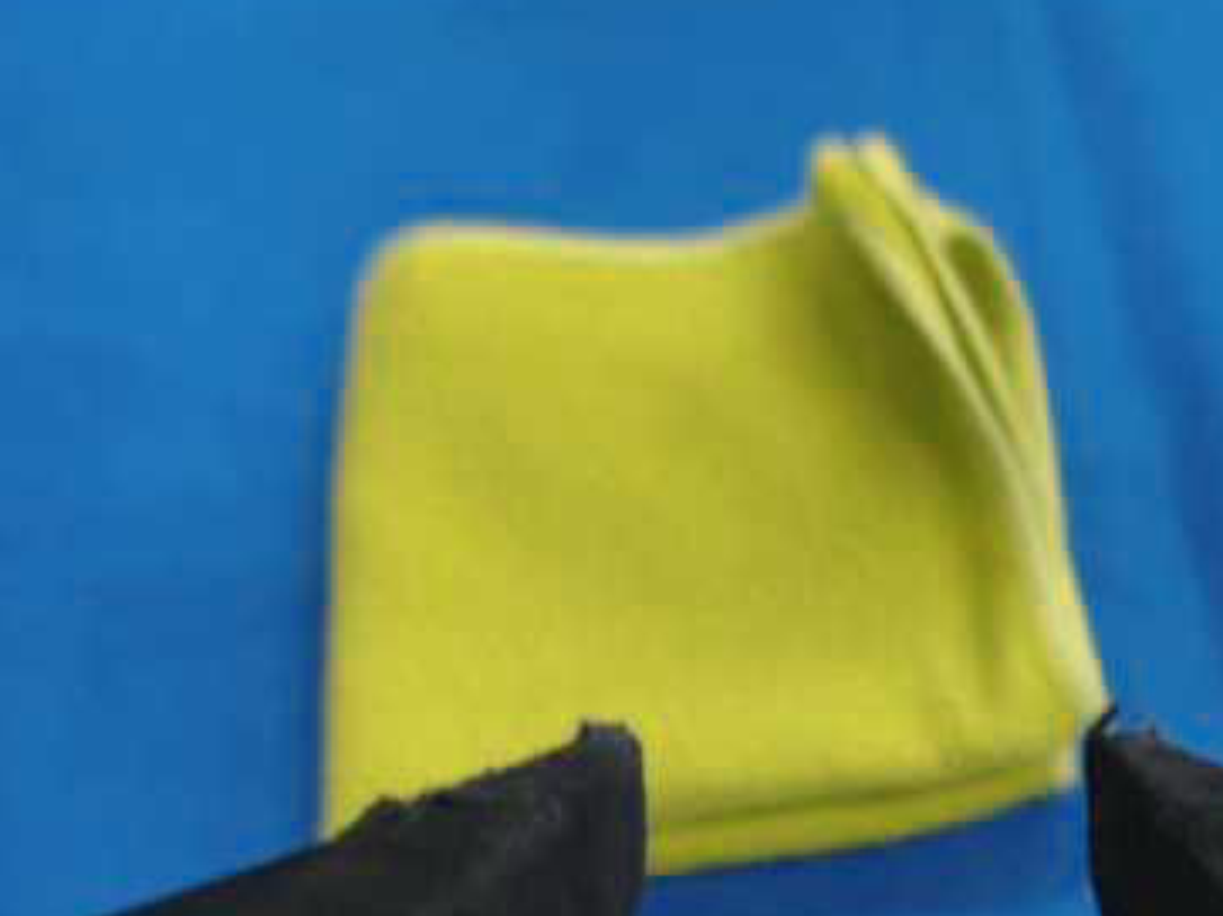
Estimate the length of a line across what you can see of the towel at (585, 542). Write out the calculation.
Actual span ≈ 14.4 cm
Edges: (332, 592), (1051, 452)
Apparent span = √((1051 - 332)² + (592 - 452)²) = 733 px
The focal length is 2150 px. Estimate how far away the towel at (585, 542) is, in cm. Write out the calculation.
Distance = focal length · actual span / apparent span = 2150 · 14.4 / 733 = 42.2 cm
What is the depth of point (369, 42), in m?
0.51
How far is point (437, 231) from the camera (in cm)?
46.3
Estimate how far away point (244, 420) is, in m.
0.47
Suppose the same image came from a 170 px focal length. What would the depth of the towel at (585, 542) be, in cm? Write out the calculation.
Distance = focal length · actual span / apparent span = 170 · 14.4 / 733 = 3.3 cm
